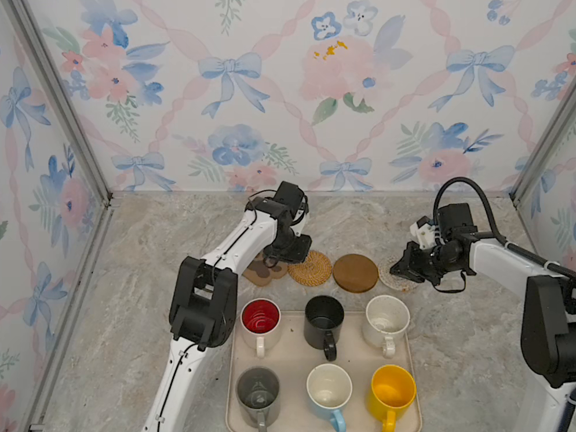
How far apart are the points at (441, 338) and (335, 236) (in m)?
0.362
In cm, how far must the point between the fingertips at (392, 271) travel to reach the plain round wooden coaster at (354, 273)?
9.8
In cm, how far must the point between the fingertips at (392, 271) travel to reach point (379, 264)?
8.0
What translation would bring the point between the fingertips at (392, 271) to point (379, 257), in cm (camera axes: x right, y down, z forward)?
-0.9, -2.7, 9.5
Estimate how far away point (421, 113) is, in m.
1.070
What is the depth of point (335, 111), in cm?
106.7
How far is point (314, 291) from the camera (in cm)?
103.0
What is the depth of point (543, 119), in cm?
107.2
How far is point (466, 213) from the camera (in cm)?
83.4
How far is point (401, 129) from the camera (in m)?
1.109
